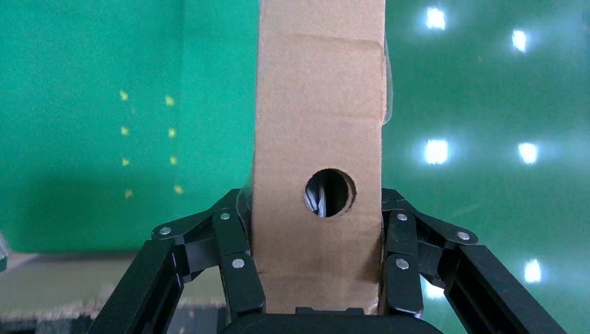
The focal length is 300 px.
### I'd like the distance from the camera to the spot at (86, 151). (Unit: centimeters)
Looks like 47.0cm.

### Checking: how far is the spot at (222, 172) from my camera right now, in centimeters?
I'd estimate 53.0cm.

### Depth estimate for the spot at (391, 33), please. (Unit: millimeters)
Looks like 613mm.

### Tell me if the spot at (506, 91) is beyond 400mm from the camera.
yes

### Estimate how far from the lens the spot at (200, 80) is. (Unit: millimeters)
It's about 521mm away.

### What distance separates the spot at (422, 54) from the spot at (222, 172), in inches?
Best guess: 18.5in.

